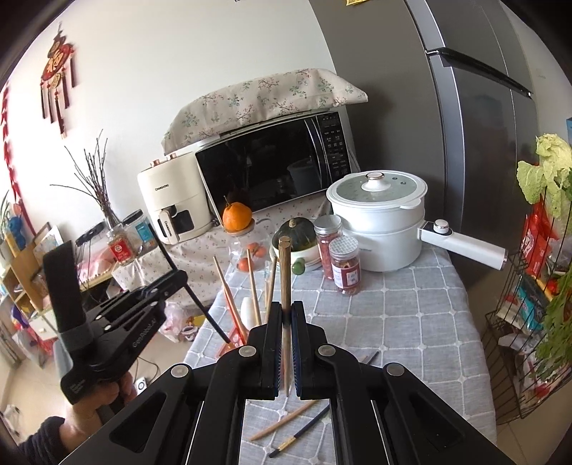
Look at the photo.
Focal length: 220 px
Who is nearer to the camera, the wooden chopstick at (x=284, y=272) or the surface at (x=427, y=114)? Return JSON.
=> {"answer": "wooden chopstick at (x=284, y=272)"}
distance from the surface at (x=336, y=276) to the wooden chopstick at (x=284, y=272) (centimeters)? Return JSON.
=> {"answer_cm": 32.4}
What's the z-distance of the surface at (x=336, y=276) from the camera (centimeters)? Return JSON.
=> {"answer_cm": 43.5}
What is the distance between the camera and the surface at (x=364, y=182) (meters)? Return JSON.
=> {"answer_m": 0.487}
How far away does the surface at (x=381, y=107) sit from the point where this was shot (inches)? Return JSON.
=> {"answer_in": 22.6}
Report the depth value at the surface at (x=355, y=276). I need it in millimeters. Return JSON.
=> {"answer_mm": 423}
